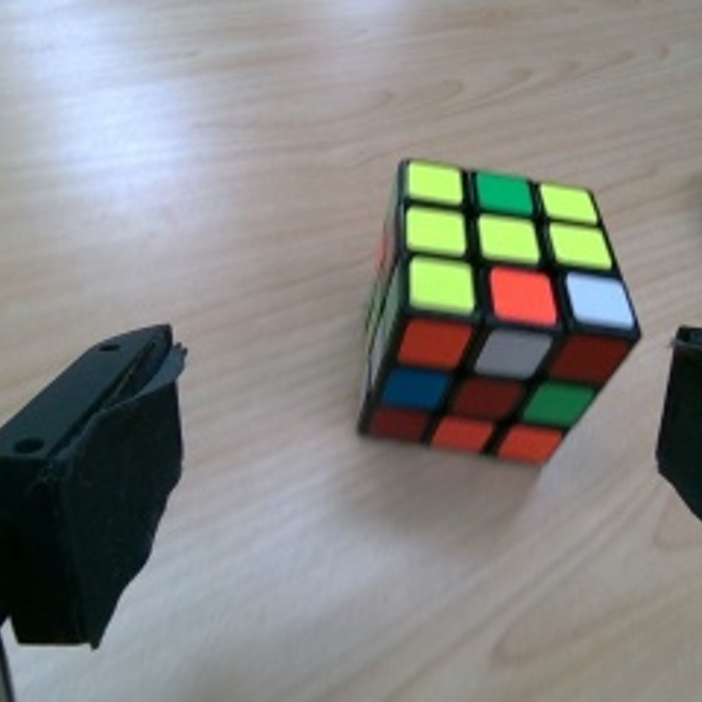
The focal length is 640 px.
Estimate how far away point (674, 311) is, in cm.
23.4
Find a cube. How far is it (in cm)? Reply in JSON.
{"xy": [489, 308], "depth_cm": 13.9}
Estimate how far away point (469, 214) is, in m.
0.159
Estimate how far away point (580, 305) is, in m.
0.143
